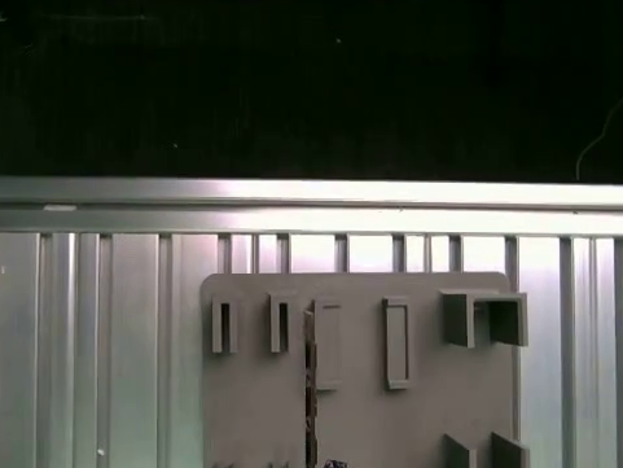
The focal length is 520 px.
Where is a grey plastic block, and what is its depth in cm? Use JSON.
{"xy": [501, 319], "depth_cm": 32.9}
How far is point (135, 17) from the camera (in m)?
1.143
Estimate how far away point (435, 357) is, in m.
0.343
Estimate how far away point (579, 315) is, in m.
0.356
